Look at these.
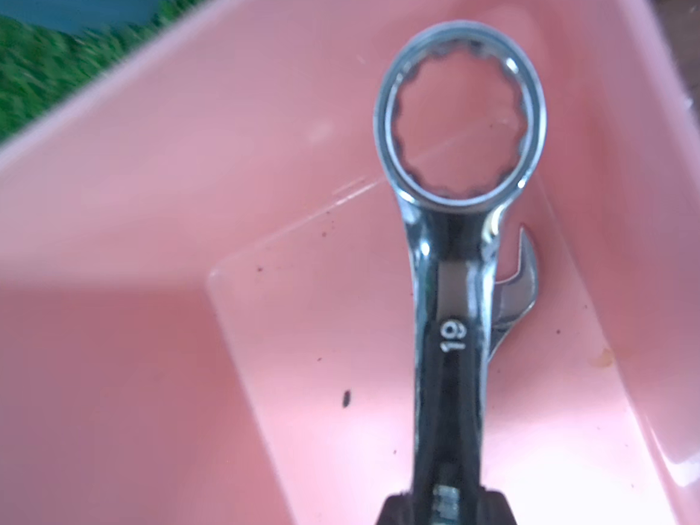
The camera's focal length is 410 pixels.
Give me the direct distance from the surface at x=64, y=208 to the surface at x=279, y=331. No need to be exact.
About 0.08 m
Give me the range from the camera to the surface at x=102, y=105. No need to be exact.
About 0.10 m
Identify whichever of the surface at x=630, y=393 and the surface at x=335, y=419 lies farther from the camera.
The surface at x=335, y=419
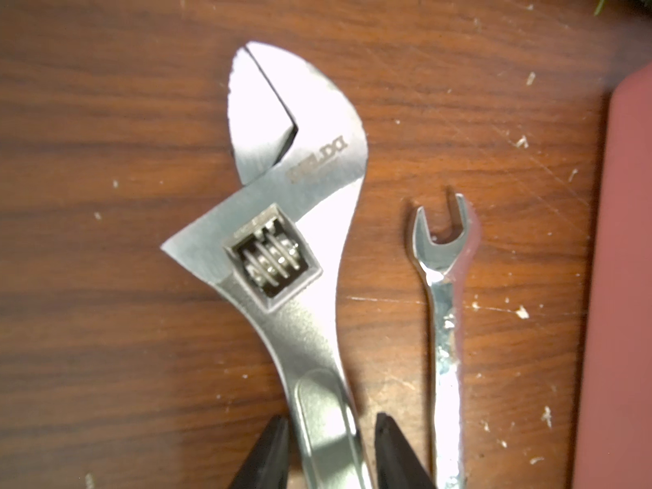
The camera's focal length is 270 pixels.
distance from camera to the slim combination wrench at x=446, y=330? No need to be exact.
About 0.10 m
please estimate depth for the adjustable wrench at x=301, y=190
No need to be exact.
About 0.08 m
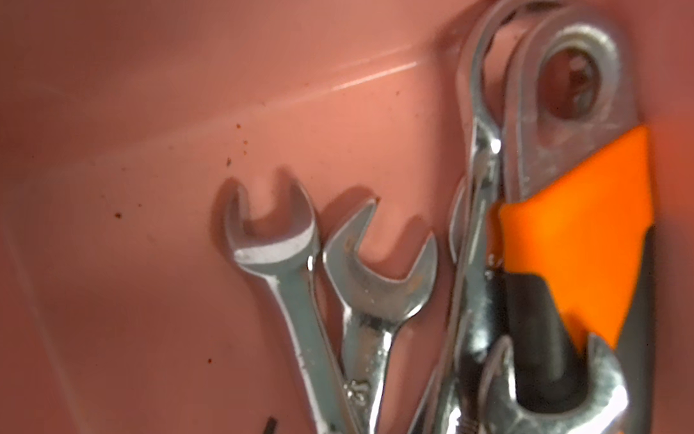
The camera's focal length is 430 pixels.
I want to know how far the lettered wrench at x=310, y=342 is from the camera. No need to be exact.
About 0.09 m
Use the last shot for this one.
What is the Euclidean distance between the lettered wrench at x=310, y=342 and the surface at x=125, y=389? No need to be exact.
About 0.05 m
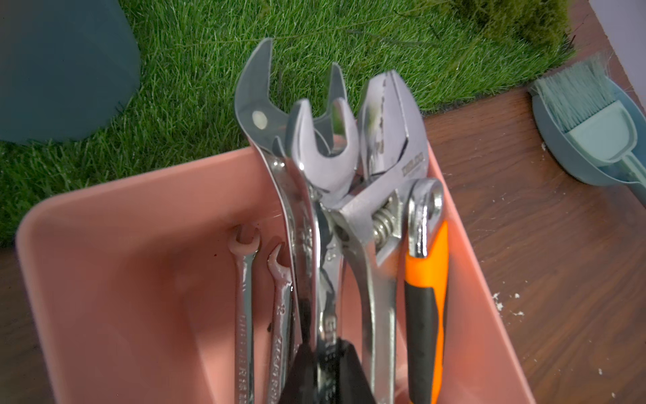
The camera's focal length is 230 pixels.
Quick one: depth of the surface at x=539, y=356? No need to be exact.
About 0.21 m
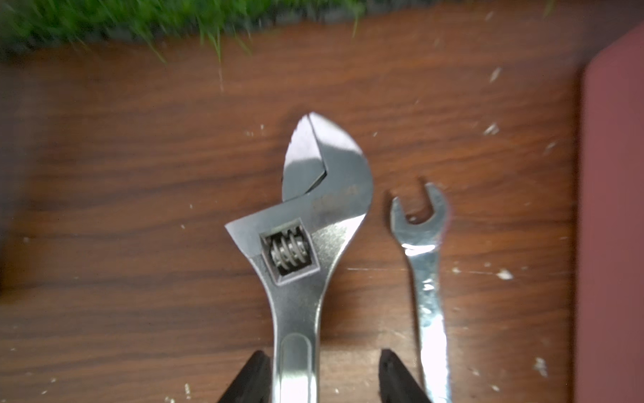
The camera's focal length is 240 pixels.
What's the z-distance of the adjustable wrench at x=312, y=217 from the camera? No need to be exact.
About 0.11 m
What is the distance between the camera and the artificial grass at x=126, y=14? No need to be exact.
About 0.11 m
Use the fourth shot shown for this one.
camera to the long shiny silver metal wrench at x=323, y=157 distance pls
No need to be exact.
About 0.08 m
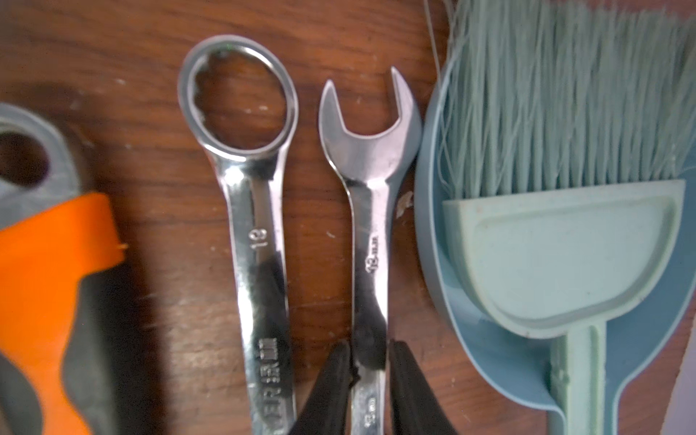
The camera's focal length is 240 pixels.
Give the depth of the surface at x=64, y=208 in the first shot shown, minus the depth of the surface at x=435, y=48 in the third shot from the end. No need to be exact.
-0.11 m
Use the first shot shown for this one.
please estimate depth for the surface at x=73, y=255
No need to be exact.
About 0.13 m
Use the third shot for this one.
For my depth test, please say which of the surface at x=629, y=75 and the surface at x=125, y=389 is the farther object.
The surface at x=125, y=389
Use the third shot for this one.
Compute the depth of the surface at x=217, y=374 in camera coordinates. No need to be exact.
About 0.11 m
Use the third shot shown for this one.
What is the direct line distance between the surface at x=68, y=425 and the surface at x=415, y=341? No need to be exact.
About 0.09 m
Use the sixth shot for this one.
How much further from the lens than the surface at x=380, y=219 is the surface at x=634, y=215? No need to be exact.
About 0.02 m
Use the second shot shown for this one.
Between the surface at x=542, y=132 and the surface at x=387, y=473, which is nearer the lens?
The surface at x=387, y=473
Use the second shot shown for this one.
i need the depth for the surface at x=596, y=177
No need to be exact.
About 0.13 m
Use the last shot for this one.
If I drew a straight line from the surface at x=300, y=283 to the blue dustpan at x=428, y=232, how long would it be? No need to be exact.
About 0.05 m
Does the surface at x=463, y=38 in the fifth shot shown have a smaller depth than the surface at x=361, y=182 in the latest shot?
No
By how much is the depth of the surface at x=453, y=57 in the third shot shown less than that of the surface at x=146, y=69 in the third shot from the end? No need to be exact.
0.05 m
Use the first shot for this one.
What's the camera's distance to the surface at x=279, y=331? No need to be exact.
About 0.17 m
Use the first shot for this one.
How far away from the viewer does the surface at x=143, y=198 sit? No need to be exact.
About 0.13 m
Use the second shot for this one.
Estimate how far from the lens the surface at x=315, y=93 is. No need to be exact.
About 0.09 m
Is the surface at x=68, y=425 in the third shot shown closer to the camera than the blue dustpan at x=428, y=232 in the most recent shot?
No
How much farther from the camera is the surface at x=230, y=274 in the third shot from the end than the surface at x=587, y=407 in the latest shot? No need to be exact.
0.05 m
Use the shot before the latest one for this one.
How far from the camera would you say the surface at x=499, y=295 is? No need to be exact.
About 0.12 m
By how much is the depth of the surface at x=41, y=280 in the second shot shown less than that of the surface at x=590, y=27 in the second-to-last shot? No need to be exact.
0.04 m
